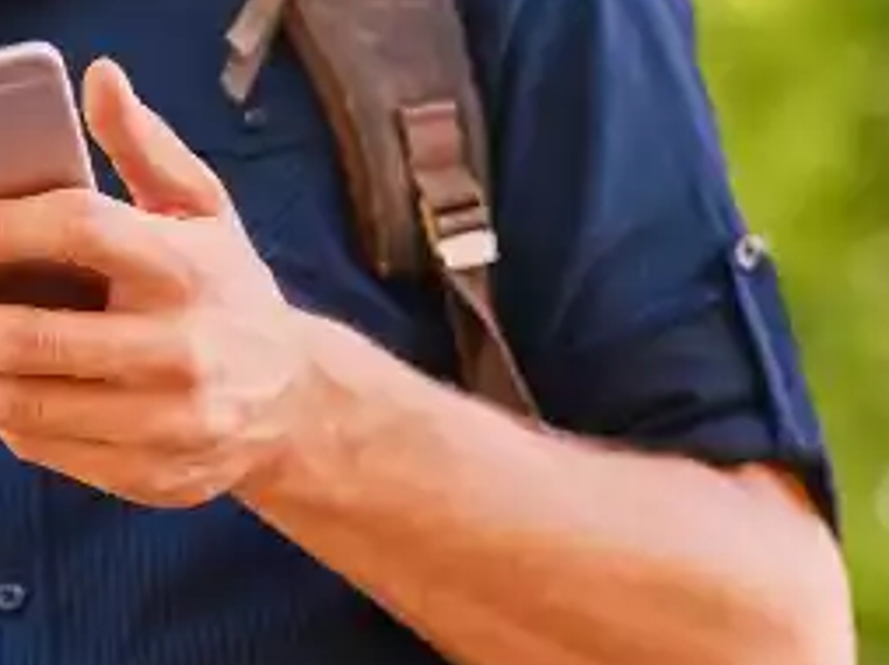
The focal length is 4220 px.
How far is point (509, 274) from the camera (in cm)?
159.0
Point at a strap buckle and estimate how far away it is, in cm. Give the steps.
Position in the image: (449, 187)
Opposite edges: (425, 103), (470, 271)
Apparent size = sqrt((470 - 425)^2 + (271 - 103)^2) = 174 px
Physical size: about 6.4 cm
Distance from the camera = focal length * physical size / apparent size = 4220 * 6.4 / 174 = 155.2 cm
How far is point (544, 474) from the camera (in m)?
1.51
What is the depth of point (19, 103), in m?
1.38
